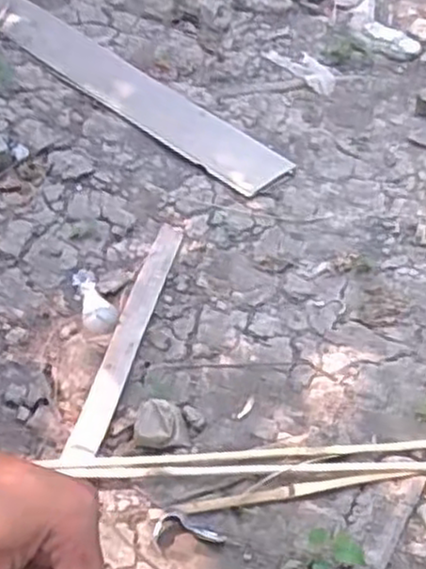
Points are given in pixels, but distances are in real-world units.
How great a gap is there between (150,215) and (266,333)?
0.929ft

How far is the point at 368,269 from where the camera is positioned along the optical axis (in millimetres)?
1124

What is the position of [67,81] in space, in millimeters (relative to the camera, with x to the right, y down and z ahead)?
(-260, -362, 1377)

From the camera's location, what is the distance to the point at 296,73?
143.0cm

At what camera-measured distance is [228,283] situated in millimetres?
1092

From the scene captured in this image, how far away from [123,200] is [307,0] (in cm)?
68.6

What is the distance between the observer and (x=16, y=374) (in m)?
0.96

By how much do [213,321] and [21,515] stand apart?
71.5 cm

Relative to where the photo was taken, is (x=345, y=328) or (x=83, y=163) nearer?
(x=345, y=328)

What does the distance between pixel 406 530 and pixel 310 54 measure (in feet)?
3.18

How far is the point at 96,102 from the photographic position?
1.34m

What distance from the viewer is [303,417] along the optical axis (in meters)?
0.95

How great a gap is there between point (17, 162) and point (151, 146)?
0.22 meters

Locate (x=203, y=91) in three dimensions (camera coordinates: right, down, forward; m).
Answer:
(-0.016, -0.353, 1.393)

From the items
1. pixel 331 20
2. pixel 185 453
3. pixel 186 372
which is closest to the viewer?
pixel 185 453

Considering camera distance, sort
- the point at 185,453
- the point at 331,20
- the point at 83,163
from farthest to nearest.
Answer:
the point at 331,20, the point at 83,163, the point at 185,453

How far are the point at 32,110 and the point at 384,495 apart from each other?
86.6cm

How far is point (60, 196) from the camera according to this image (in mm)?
1175

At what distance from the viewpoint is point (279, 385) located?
98.0 cm

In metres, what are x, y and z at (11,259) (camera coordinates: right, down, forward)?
(-0.287, -0.034, 1.086)

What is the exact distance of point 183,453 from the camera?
0.89 metres

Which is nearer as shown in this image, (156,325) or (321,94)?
(156,325)

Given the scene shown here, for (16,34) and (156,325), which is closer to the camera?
(156,325)
